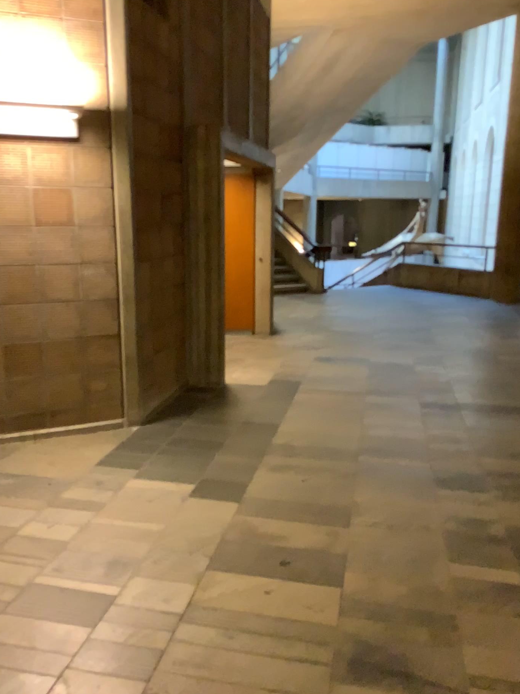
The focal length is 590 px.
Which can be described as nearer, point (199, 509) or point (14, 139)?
point (199, 509)

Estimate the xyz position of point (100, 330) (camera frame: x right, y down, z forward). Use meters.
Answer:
(-1.13, -0.12, 4.20)

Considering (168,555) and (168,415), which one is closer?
(168,555)

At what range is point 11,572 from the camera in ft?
8.58

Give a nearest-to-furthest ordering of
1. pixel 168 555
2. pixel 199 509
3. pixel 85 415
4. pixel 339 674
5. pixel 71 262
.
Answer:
pixel 339 674, pixel 168 555, pixel 199 509, pixel 71 262, pixel 85 415

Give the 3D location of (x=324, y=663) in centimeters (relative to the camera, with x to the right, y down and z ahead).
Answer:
(23, 112, 212)

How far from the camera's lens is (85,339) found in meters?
4.16

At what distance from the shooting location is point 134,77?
13.1ft

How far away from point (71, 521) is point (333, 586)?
1.38 metres

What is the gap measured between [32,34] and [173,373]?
2.58 m

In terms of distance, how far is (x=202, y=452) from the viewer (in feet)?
12.9

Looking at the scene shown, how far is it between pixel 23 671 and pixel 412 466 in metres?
2.51

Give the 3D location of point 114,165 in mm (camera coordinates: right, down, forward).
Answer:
(-991, -1236, 4024)

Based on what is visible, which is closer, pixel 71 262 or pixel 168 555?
pixel 168 555

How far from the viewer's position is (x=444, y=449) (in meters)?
4.08

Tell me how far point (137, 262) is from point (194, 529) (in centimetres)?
207

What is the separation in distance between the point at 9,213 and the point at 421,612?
3.25 meters

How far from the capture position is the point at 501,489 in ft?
11.4

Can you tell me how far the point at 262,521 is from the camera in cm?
308

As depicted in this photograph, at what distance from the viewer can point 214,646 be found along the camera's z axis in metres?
2.19

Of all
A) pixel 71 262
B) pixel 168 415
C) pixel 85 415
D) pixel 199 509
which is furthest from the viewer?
pixel 168 415

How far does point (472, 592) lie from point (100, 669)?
59.8 inches

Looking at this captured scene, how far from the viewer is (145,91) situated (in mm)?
4117
